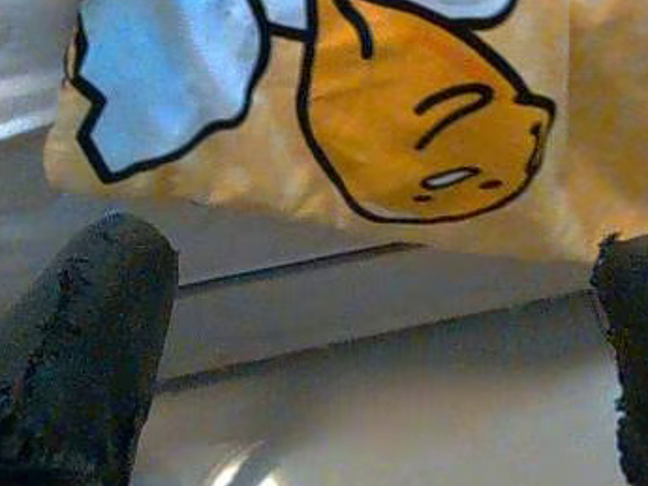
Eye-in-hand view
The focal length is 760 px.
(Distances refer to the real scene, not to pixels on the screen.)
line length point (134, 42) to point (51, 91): 52mm
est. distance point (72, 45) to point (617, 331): 280mm
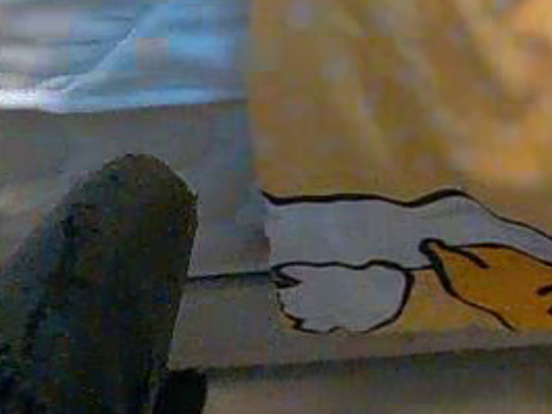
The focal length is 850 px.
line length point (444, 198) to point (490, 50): 97mm
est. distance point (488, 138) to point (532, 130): 18mm
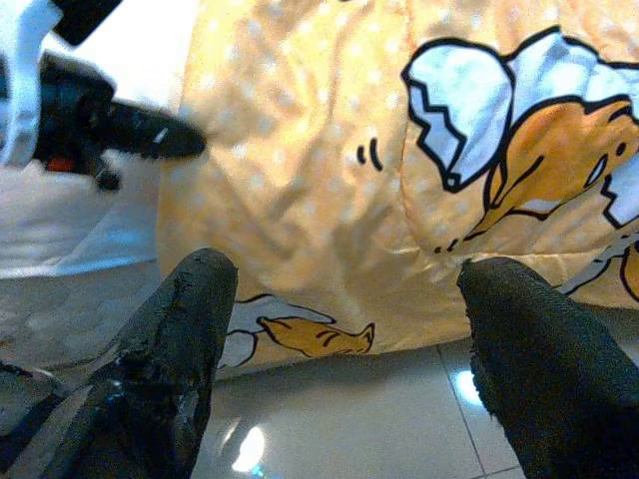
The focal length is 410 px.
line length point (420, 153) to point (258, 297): 213mm
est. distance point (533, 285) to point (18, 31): 218mm
